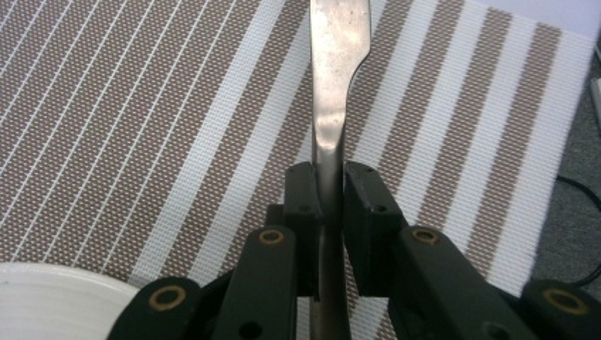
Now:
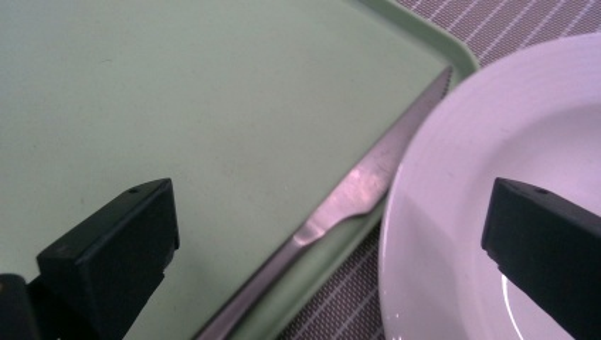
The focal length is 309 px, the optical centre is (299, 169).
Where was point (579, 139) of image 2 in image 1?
out of view
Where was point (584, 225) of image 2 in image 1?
on the gripper
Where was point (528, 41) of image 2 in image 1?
out of view
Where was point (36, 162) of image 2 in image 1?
out of view
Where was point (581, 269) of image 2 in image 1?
on the gripper
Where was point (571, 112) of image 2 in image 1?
out of view
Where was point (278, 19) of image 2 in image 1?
out of view
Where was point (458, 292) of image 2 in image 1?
out of view
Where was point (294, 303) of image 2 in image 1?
out of view
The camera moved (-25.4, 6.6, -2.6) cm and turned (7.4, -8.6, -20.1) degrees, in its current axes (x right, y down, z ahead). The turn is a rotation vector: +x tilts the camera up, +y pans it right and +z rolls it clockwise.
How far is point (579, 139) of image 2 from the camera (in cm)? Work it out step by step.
Same point in image 1: out of view, so can't triangulate
Depth by eye ≈ 14.1 cm
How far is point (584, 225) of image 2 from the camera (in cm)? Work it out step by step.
Same point in image 1: it moves with the camera, so can't triangulate
Depth by eye ≈ 6.2 cm
